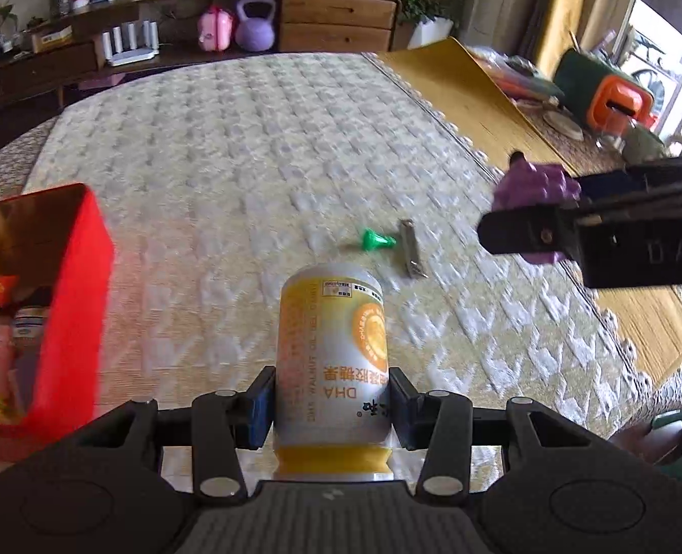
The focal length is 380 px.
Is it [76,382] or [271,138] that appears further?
[271,138]

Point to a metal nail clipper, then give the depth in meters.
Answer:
(412, 256), 0.289 meters

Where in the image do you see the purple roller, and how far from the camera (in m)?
(532, 185), 0.148 m

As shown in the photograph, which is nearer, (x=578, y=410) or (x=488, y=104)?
(x=578, y=410)

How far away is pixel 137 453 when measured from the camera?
2.48 inches

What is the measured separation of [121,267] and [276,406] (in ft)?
0.67

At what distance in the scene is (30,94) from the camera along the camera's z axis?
1204 mm

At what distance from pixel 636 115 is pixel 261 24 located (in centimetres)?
144.7

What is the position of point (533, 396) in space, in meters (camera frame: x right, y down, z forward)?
(0.133, 0.082, 0.229)

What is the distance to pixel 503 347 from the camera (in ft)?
0.83

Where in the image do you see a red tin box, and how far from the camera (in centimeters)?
[67, 322], 16.8 centimeters

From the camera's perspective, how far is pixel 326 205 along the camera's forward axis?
1.067ft

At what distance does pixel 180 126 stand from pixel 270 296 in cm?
27.1

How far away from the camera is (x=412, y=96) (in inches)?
20.19

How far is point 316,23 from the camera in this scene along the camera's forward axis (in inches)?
54.18

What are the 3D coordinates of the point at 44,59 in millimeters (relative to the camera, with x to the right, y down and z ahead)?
(-1335, -1005, 1105)

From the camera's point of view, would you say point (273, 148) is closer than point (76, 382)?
No

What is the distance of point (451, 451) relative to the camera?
7.0 cm

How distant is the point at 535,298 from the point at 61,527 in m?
0.33

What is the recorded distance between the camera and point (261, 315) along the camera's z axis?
0.25m
